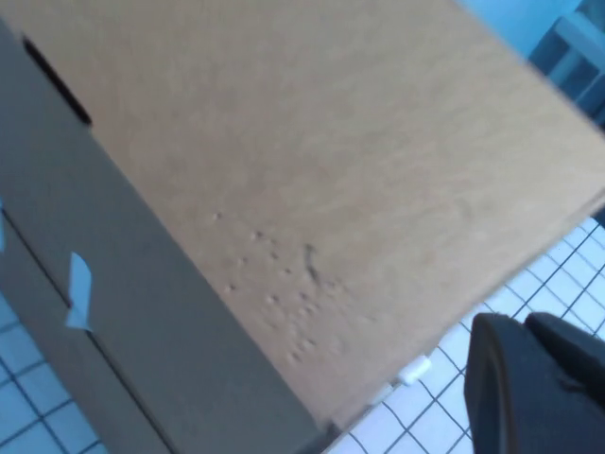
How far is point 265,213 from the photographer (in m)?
0.208

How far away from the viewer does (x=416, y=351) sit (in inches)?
7.75

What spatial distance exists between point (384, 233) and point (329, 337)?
5.3 cm

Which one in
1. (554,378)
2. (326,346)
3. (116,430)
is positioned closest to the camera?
(554,378)

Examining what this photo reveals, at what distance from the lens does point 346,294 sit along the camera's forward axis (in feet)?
0.657

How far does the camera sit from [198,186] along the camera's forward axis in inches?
8.08

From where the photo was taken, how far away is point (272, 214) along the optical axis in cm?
20.9

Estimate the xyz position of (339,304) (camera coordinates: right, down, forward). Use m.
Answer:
(0.015, 0.024, 0.197)

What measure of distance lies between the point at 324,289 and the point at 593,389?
0.116 m

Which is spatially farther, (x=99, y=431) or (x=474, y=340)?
(x=99, y=431)

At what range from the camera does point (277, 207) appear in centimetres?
21.1

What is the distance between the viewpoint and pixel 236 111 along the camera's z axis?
231 mm

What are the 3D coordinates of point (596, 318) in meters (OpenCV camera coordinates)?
(0.349, 0.097, 0.670)

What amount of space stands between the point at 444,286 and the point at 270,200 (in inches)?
2.90

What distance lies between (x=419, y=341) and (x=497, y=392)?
109mm

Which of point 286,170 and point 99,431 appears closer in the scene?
point 286,170

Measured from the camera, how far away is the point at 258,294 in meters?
0.189

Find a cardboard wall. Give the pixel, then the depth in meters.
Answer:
(312, 189), 0.222 meters
